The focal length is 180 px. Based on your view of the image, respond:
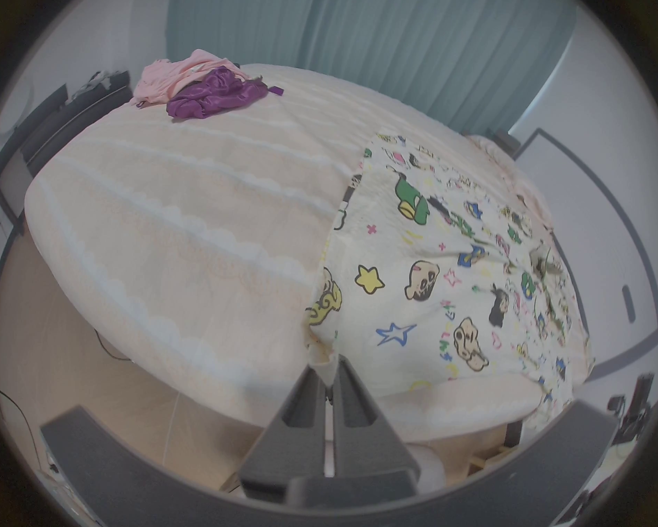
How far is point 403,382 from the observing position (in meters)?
0.10

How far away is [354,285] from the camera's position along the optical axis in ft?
0.41

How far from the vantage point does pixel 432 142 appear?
42.7 cm

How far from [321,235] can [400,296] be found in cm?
8.0

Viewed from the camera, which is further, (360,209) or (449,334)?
(360,209)

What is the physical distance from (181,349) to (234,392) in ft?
0.14

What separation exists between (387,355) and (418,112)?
4.116 ft

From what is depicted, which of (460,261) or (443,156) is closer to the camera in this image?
(460,261)

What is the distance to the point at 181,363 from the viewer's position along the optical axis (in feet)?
0.27

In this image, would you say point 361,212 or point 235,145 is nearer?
point 361,212

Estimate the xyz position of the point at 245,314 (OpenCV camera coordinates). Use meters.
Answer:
(-0.053, 0.032, 0.107)

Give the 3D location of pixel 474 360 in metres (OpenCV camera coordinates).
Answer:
(0.118, 0.079, 0.109)

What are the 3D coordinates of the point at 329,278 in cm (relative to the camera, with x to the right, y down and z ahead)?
(0.1, 1.0, 12.6)

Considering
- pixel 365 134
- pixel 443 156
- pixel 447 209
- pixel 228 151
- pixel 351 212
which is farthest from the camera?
pixel 443 156

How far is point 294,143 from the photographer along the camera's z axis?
221mm

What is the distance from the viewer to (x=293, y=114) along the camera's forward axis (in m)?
0.28

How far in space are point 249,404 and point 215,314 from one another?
0.06m

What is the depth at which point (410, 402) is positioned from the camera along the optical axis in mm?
101

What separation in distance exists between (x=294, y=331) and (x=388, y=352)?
0.06 m

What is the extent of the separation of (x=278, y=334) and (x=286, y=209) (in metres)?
0.11

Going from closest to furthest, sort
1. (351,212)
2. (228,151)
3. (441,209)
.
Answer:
(351,212) < (228,151) < (441,209)

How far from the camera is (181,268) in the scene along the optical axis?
0.353 ft

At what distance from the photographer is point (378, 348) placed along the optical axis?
0.10 meters
